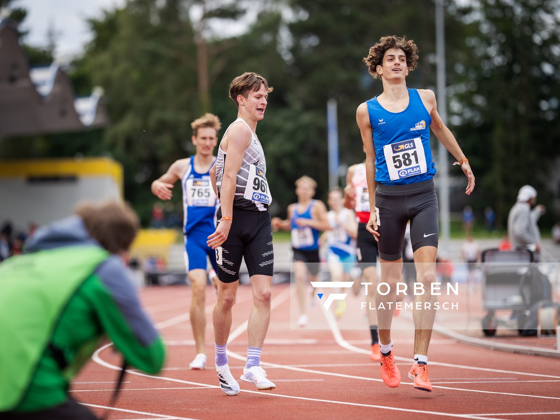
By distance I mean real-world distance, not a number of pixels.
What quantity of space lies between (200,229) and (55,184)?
111 feet

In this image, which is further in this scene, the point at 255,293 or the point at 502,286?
the point at 502,286

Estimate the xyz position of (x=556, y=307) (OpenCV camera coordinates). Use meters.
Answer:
(3.79, 1.33, 9.75)

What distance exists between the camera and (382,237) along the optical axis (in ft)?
18.9

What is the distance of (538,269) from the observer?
10.3 meters

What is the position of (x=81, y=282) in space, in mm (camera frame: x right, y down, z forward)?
(-762, 277, 2752)

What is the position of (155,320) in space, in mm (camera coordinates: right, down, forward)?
(-2674, 2356, 15345)

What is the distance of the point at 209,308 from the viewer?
17167 mm

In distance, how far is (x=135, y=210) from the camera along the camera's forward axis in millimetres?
51029

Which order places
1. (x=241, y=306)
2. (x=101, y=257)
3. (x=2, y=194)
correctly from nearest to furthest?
(x=101, y=257) → (x=241, y=306) → (x=2, y=194)

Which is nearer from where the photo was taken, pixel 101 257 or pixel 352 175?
pixel 101 257

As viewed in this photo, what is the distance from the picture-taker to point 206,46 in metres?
47.5

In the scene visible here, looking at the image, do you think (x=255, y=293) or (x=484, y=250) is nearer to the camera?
(x=255, y=293)

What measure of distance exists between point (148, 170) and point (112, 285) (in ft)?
182

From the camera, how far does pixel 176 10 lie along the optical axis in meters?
46.3

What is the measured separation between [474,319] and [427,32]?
42464mm

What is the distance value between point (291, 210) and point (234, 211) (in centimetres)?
685

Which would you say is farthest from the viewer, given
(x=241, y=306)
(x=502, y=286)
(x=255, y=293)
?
(x=241, y=306)

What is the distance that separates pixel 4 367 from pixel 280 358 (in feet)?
18.9

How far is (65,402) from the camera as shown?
9.47 feet

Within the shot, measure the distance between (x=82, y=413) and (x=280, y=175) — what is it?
4968cm

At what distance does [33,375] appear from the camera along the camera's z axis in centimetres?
272

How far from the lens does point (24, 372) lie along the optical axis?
8.81ft
